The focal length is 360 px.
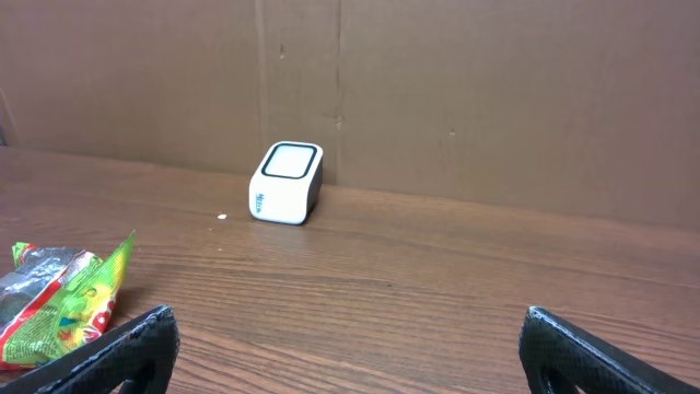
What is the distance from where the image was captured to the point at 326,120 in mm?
623

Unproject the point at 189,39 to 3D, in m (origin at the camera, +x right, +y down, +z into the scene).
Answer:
(-0.280, -0.277, 0.628)

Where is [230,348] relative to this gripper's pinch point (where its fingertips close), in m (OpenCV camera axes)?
(-0.104, 0.102, 0.221)

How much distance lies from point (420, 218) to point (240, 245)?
0.891 ft

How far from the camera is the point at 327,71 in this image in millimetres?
590

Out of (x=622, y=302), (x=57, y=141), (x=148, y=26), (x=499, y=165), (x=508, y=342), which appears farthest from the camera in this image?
(x=57, y=141)

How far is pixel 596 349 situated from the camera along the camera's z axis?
69 millimetres

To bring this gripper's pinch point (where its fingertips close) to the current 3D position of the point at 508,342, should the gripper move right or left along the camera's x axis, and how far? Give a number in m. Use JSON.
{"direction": "right", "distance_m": 0.152}

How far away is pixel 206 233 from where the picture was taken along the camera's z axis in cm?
49.2

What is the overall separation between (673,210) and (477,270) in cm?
36.6

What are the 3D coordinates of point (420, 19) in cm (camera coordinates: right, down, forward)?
(11.0, -26.3, 52.7)

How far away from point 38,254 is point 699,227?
86.5 cm

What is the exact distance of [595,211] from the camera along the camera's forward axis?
56.9cm

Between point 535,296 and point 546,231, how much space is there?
0.556 feet

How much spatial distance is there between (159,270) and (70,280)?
0.101m

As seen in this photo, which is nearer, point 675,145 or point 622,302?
point 622,302

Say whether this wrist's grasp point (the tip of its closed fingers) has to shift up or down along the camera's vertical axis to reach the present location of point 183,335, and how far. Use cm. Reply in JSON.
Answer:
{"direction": "down", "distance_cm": 9.5}

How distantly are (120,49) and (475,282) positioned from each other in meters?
0.739

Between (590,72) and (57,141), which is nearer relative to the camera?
(590,72)

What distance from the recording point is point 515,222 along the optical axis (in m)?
0.548

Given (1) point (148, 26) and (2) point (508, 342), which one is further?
(1) point (148, 26)

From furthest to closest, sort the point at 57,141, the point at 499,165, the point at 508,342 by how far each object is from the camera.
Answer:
the point at 57,141 > the point at 499,165 > the point at 508,342

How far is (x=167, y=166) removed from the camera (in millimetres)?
725

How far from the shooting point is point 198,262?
43.2 cm

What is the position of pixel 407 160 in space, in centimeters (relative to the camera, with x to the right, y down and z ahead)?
(10.5, -6.1, 61.5)

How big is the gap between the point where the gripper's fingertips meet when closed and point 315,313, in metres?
0.278

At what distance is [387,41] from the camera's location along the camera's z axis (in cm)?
55.0
